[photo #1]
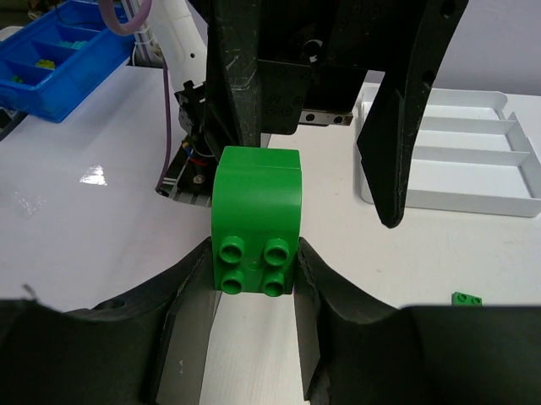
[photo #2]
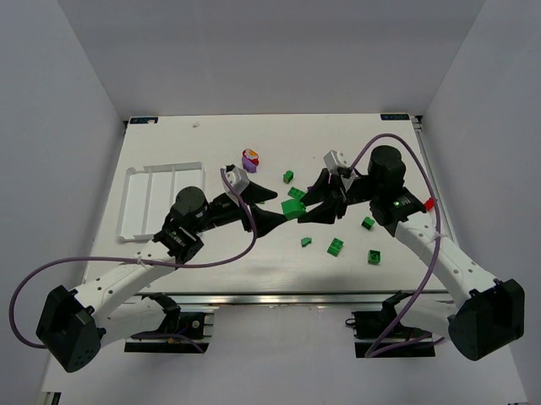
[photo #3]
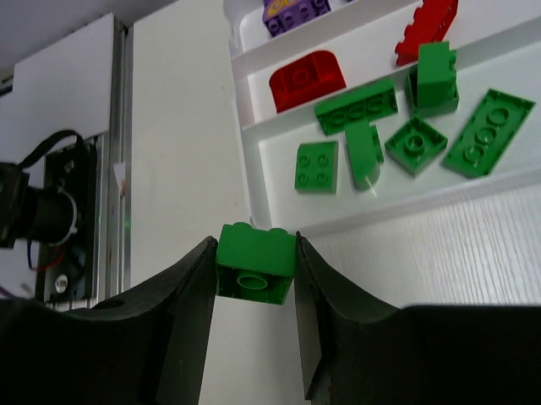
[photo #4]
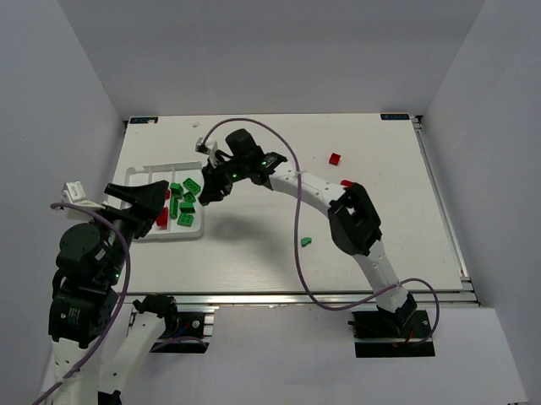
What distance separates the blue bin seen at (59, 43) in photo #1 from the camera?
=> 83.4 centimetres.
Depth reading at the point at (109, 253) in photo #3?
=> It's about 38.7 centimetres away.
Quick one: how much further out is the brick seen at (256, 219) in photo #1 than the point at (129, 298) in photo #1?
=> By about 3.7 centimetres.
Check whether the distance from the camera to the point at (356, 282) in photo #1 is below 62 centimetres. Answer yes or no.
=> yes
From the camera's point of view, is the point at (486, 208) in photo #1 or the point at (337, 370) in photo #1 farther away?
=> The point at (486, 208) in photo #1, I'd say.
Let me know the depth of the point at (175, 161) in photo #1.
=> Its depth is about 59.3 centimetres.
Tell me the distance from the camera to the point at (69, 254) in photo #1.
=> About 48.9 centimetres.
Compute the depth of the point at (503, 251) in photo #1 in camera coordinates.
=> About 46.1 centimetres from the camera.
